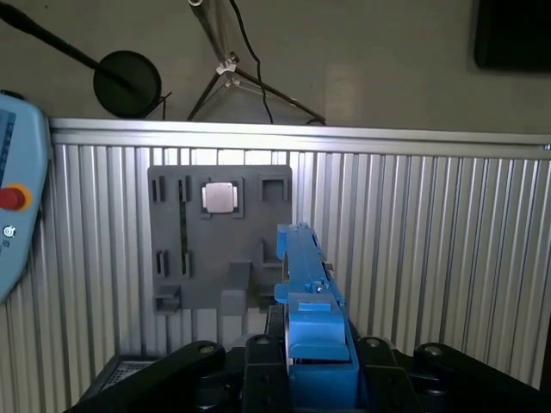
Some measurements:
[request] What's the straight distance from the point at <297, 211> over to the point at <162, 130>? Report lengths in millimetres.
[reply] 225
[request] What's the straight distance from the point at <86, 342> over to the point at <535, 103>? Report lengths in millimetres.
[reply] 1642
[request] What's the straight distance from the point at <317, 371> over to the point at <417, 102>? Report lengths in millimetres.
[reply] 1381
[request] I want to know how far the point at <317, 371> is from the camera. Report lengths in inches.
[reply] 4
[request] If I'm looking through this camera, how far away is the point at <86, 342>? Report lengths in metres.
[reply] 0.51
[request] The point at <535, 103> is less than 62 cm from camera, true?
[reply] no
